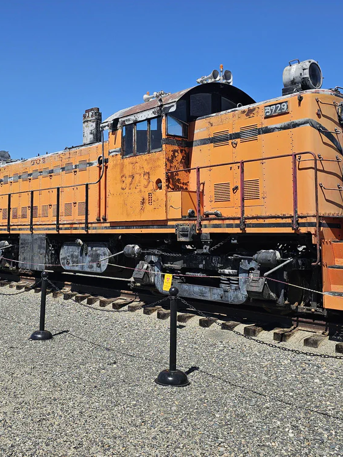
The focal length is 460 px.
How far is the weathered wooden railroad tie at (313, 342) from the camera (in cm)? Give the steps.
Endpoints: (303, 340), (323, 340)
Actual size ≈ 29.3 cm
Size in the image = 323 − 303 = 20 px
Depth = focal length × actual size ÷ size in the image = 460 × 29.3 ÷ 20 = 673.9 cm
